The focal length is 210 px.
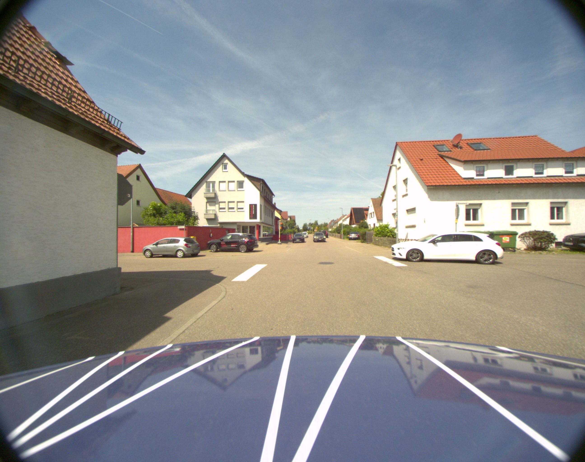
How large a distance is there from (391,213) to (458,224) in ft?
22.9

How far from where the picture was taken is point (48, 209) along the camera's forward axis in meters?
3.78

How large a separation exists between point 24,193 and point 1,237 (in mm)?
780

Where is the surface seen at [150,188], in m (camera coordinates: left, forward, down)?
(18.51, 26.64, -5.83)

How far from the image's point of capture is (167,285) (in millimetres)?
6851

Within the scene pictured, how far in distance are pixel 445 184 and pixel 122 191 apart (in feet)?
56.9

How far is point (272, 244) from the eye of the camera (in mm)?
28214

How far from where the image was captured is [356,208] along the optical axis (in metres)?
67.2

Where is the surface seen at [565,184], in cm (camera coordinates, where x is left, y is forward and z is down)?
(-1743, 1320, -315)

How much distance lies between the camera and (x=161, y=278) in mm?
7802

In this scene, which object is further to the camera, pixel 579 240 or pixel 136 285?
pixel 579 240

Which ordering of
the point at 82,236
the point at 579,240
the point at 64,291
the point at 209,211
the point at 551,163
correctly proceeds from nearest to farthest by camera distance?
the point at 64,291 → the point at 82,236 → the point at 579,240 → the point at 551,163 → the point at 209,211

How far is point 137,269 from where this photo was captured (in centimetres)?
1031

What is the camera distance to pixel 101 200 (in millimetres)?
4806

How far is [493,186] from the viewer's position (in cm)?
1347

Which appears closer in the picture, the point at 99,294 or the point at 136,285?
the point at 99,294

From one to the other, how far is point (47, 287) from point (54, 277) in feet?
0.62

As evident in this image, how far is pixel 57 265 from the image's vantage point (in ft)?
12.9

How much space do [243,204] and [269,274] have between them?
20924mm

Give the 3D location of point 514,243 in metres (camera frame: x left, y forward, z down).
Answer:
(-13.42, 12.48, 0.64)

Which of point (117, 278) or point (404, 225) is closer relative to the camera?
point (117, 278)

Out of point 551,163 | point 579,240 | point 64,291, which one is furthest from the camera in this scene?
point 551,163

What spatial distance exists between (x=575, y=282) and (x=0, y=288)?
45.0ft
